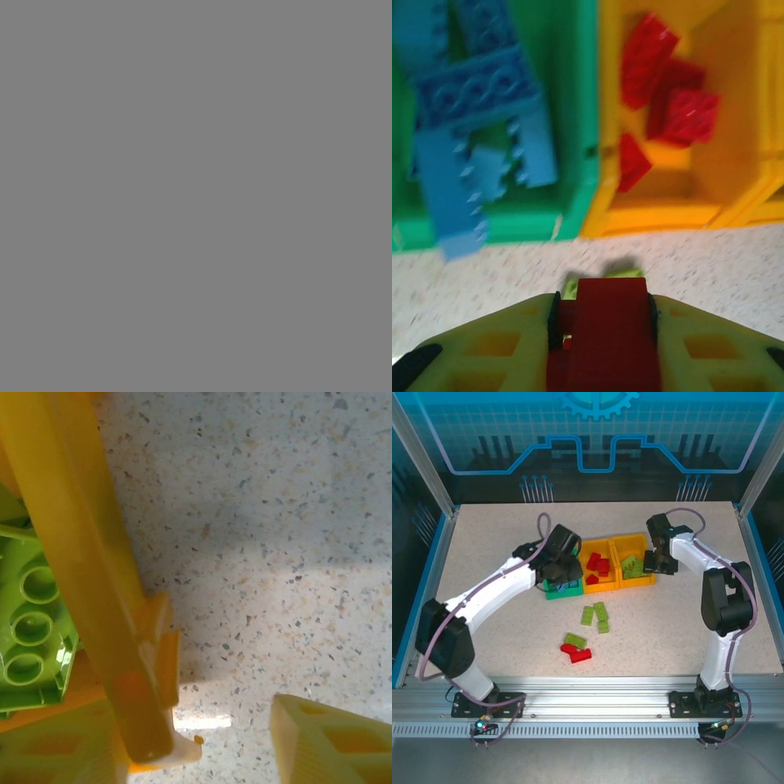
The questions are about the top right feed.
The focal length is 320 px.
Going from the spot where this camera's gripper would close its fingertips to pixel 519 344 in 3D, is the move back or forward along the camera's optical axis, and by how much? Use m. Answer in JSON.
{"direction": "back", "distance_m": 0.028}

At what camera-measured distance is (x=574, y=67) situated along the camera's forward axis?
170mm

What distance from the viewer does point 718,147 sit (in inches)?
8.91

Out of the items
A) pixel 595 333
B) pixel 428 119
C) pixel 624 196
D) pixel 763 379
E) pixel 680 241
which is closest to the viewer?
pixel 763 379

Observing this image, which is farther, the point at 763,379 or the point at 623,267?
the point at 623,267

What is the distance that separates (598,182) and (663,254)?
134mm

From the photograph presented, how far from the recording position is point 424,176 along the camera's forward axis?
156 mm

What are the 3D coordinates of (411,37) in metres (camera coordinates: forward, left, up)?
(0.181, 0.100, 0.090)

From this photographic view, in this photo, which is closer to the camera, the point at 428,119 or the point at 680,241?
the point at 428,119

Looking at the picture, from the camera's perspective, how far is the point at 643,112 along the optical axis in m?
0.255

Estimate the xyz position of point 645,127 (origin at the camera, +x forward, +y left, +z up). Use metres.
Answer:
(0.256, -0.047, 0.056)

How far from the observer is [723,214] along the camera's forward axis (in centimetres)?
22.8

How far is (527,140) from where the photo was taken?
0.200 meters

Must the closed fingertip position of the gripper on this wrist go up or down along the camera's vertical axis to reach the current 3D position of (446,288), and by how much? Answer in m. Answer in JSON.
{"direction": "down", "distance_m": 0.030}

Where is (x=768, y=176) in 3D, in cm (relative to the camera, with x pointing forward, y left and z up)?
(20.0, -11.7, 1.2)

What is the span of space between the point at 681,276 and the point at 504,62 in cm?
22.0

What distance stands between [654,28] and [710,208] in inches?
5.42

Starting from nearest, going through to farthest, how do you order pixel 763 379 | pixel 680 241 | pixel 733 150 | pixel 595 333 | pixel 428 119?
pixel 763 379
pixel 595 333
pixel 428 119
pixel 733 150
pixel 680 241

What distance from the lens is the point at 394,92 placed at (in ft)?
0.641

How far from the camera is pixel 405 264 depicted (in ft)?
0.707

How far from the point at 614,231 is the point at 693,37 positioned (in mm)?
169

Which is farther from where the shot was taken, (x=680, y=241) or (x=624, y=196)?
(x=680, y=241)

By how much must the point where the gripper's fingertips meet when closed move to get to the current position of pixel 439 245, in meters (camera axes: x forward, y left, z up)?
(0.057, 0.073, 0.011)

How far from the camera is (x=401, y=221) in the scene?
0.178m

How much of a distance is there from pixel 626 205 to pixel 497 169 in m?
0.087

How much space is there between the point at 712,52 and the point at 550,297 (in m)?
0.222

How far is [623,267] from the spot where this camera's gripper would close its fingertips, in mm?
173
